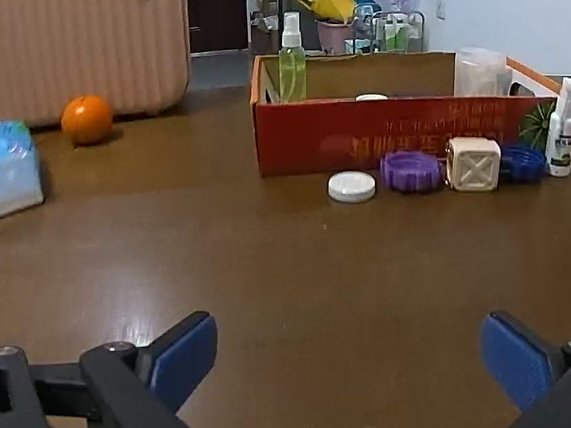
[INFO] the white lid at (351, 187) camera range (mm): 442
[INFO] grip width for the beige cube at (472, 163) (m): 0.048
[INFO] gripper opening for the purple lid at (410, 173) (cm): 5.4
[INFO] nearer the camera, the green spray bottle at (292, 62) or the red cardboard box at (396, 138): red cardboard box
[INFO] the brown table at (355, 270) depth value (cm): 34.9
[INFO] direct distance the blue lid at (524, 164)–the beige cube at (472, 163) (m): 0.061
